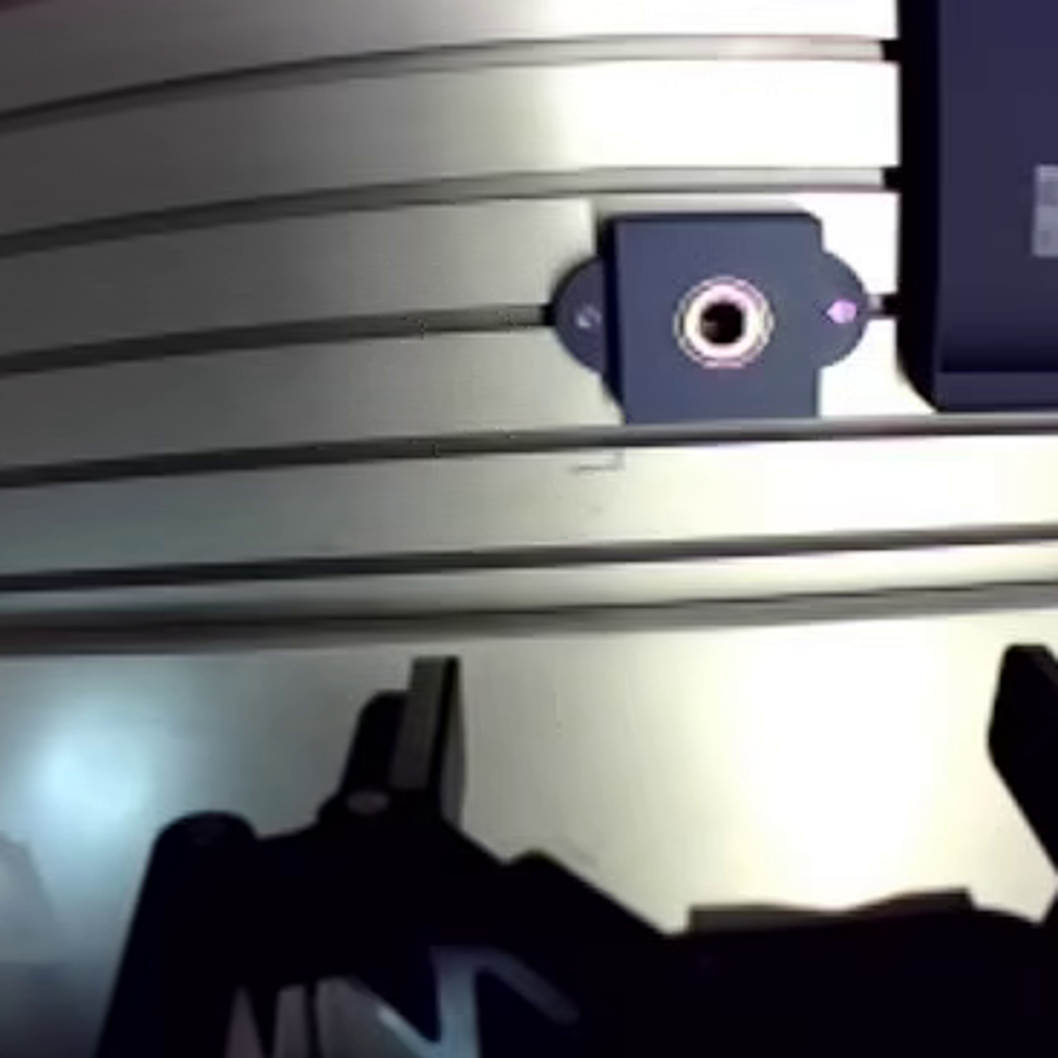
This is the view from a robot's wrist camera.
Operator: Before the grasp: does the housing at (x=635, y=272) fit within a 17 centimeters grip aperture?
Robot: yep
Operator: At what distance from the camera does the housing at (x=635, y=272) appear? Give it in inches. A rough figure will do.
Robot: 15 inches
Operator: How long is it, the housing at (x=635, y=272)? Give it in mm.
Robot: 125 millimeters
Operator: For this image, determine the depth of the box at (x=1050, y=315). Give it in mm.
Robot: 401 millimeters
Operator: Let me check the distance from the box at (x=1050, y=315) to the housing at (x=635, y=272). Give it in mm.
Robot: 172 millimeters
